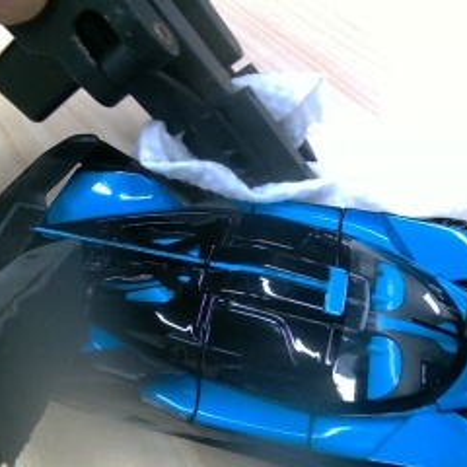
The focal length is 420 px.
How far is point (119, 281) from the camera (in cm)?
9.7
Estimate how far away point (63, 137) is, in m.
0.172
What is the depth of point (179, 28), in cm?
9.3
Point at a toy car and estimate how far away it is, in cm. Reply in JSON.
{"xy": [277, 310], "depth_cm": 8.8}
